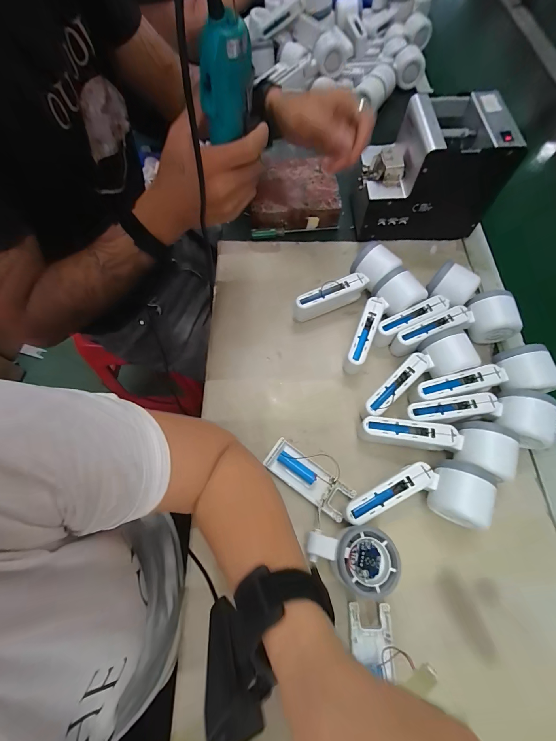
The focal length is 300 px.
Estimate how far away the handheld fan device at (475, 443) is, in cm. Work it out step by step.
Edge pixels: (363, 420), (517, 466)
Physical size ≈ 18.5 cm
Size in the image = sqrt((517 - 363)^2 + (466 - 420)^2) = 161 px
Distance = focal length * physical size / size in the image = 300 * 18.5 / 161 = 34.5 cm
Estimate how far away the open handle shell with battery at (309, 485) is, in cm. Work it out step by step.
Edge pixels: (265, 458), (343, 517)
Physical size ≈ 11.3 cm
Size in the image = sqrt((343 - 265)^2 + (517 - 458)^2) = 98 px
Distance = focal length * physical size / size in the image = 300 * 11.3 / 98 = 34.6 cm
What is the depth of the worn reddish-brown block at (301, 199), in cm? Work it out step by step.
Edge pixels: (250, 205), (341, 204)
Physical size ≈ 15.7 cm
Size in the image = sqrt((341 - 250)^2 + (205 - 204)^2) = 91 px
Distance = focal length * physical size / size in the image = 300 * 15.7 / 91 = 51.8 cm
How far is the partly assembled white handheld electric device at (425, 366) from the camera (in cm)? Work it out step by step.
Edge pixels: (366, 404), (474, 348)
Physical size ≈ 15.7 cm
Size in the image = sqrt((474 - 366)^2 + (404 - 348)^2) = 122 px
Distance = focal length * physical size / size in the image = 300 * 15.7 / 122 = 38.6 cm
